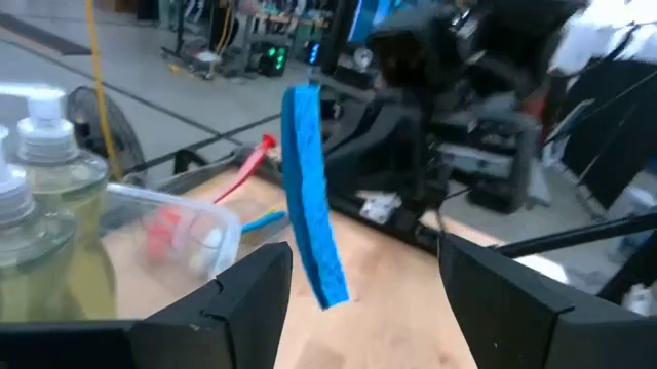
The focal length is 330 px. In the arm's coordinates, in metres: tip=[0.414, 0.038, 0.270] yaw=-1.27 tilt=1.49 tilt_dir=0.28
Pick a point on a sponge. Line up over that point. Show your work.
Sponge: pixel (309, 195)
Going straight down, the gripper lands: below the picture
Gap right in the picture ≈ -0.018 m
Gap up in the picture ≈ 0.043 m
Picture right, in the arm's axes = (cos(yaw), sin(yaw)) = (cos(-1.27), sin(-1.27)) = (0.296, -0.955)
Picture up, in the arm's axes = (-sin(yaw), cos(yaw)) = (0.955, 0.296)
Move = gap right × picture right + gap up × picture up = -0.018 × (0.296, -0.955) + 0.043 × (0.955, 0.296) = (0.036, 0.030) m
Target = tip + move = (0.414, 0.038) + (0.036, 0.030) = (0.450, 0.068) m
Length of the move = √(0.036² + 0.030²) = 0.047 m
Lined up before moving (within 0.02 m)? 0.047 ≥ 0.02, so no
